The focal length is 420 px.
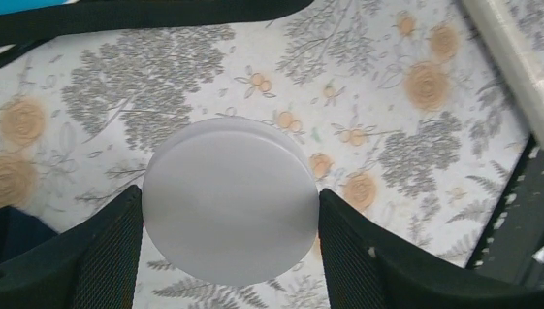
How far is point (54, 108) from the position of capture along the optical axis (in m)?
0.268

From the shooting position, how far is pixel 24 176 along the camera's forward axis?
262mm

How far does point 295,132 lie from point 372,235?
22.0cm

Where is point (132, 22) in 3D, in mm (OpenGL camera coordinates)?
(-97, 91, -278)

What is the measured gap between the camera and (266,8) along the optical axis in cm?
31.1

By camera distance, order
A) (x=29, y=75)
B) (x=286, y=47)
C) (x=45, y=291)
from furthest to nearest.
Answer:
(x=286, y=47)
(x=29, y=75)
(x=45, y=291)

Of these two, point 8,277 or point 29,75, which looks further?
point 29,75

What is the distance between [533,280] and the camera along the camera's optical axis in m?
0.381

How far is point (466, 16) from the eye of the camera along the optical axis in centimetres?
36.8

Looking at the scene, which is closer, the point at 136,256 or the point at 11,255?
the point at 136,256

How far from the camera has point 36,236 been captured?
0.249 meters

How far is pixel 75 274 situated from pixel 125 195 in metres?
0.052

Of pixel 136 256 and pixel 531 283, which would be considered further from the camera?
pixel 531 283

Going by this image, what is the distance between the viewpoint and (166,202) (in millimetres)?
137

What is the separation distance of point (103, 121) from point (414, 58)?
25.1cm

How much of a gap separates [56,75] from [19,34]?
0.035 meters

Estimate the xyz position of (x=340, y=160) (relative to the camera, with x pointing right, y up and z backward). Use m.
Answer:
(0.053, -0.005, -0.330)

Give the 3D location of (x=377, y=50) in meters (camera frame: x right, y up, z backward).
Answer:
(0.084, 0.084, -0.341)

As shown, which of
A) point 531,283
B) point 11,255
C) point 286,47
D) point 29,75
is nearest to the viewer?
point 11,255

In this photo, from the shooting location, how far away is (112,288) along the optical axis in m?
0.103

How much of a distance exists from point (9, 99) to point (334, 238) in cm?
24.2

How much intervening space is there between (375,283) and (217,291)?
231 millimetres

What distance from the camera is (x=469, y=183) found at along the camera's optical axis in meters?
0.365
